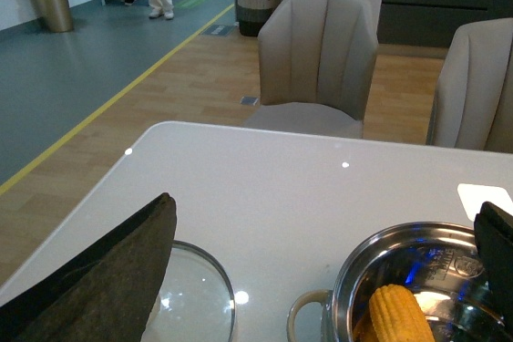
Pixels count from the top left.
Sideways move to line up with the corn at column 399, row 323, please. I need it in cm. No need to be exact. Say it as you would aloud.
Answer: Right: nine centimetres
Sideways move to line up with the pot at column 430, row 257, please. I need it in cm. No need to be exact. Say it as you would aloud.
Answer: Right: fourteen centimetres
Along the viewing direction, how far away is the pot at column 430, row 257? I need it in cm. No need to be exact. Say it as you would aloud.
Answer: Thirty-seven centimetres
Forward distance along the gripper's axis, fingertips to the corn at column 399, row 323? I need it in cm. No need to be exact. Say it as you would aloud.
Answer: Twelve centimetres
